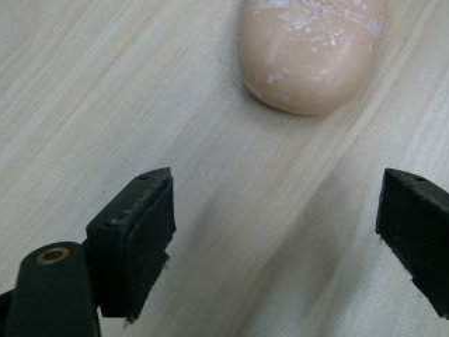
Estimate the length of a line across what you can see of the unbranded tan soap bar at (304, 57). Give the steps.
Actual span: about 5.2 cm
Edge pixels: (239, 57), (373, 57)
Span in pixels = 373 - 239 = 134 px
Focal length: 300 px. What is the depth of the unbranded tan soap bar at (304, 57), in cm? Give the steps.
Depth = focal length * actual span / span in pixels = 300 * 5.2 / 134 = 11.6 cm
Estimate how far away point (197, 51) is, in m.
0.140
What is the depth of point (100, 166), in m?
0.127
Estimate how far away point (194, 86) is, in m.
0.136
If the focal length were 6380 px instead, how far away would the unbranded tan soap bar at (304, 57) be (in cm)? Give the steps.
Depth = focal length * actual span / span in pixels = 6380 * 5.2 / 134 = 247.6 cm
